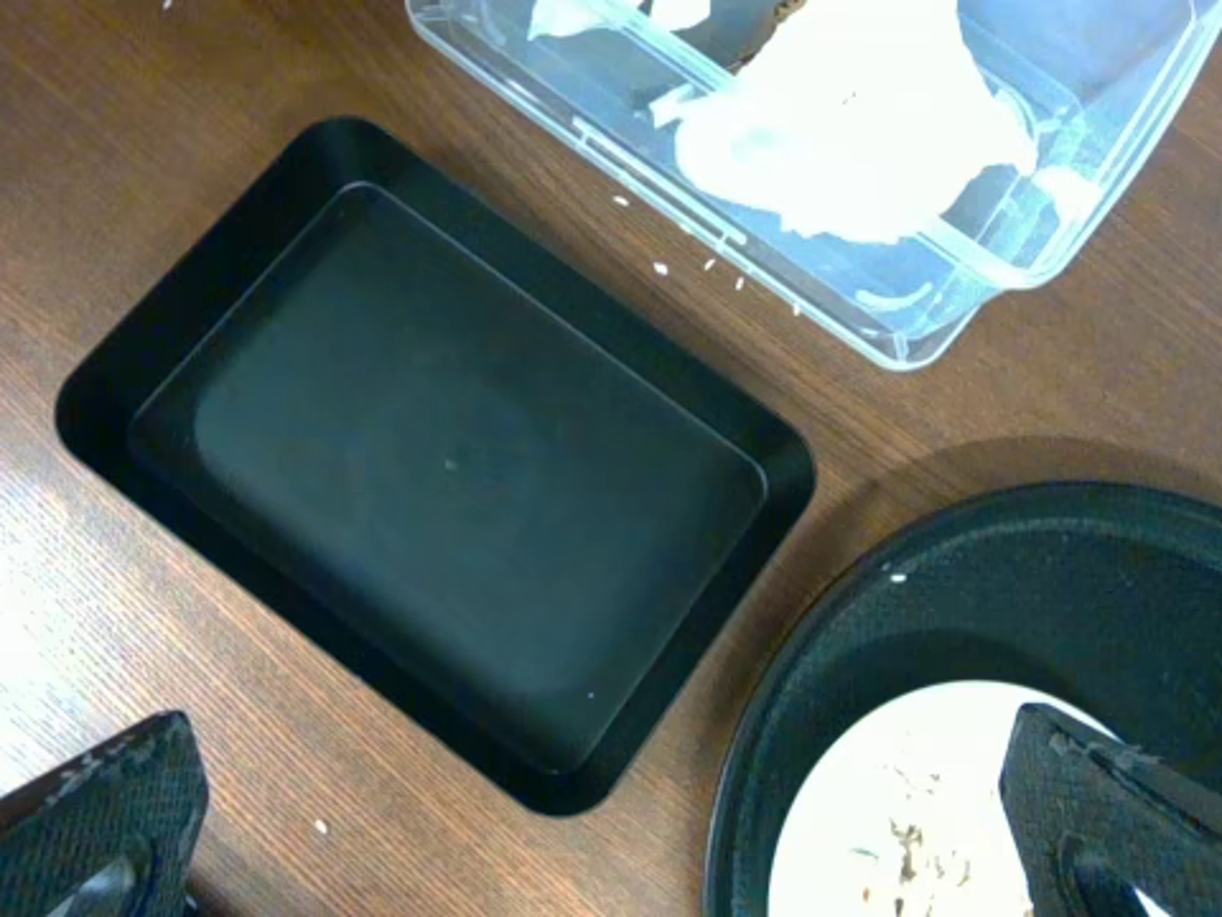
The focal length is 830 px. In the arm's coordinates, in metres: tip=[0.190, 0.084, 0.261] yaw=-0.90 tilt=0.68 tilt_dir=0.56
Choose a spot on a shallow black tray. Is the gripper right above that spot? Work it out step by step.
Shallow black tray: pixel (482, 482)
Spot straight below the gripper: (550, 673)
Gap right in the picture ≈ -0.033 m
Gap up in the picture ≈ 0.084 m
Picture right, in the arm's axes = (cos(yaw), sin(yaw)) = (cos(-0.90), sin(-0.90)) = (0.622, -0.783)
Picture up, in the arm's axes = (-sin(yaw), cos(yaw)) = (0.783, 0.622)
Move = gap right × picture right + gap up × picture up = -0.033 × (0.622, -0.783) + 0.084 × (0.783, 0.622) = (0.045, 0.078) m
New position = tip + move = (0.190, 0.084) + (0.045, 0.078) = (0.235, 0.162) m
Distance to move = √(0.045² + 0.078²) = 0.090 m
Lined up (within 0.02 m)? 0.090 ≥ 0.02, so no
